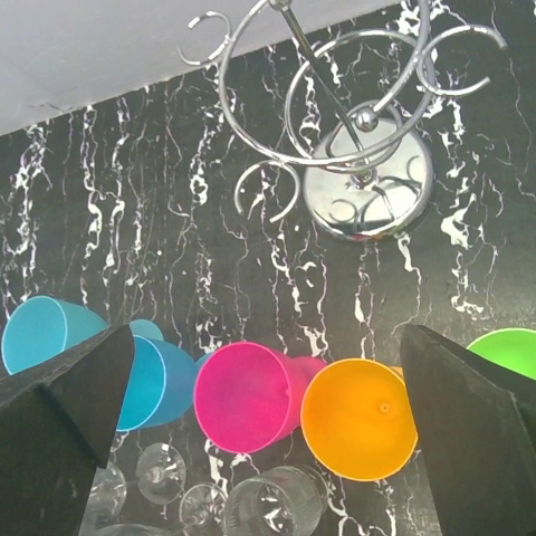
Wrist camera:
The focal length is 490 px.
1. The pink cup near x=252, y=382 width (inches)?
3 inches
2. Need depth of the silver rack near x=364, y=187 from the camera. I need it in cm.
52 centimeters
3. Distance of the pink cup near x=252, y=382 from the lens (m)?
0.42 meters
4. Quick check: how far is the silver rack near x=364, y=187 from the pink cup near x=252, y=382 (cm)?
24 centimeters
